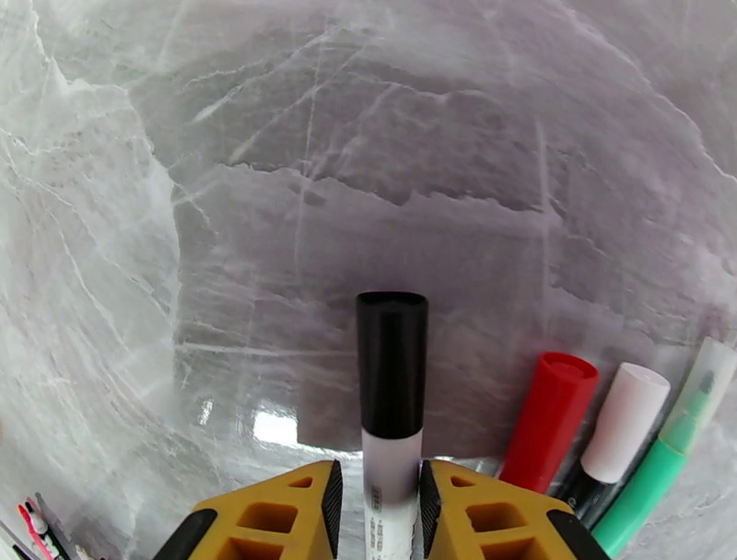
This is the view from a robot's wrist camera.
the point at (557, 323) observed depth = 4 inches
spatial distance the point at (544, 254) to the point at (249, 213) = 3 inches
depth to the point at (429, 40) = 3 inches
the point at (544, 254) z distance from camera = 3 inches
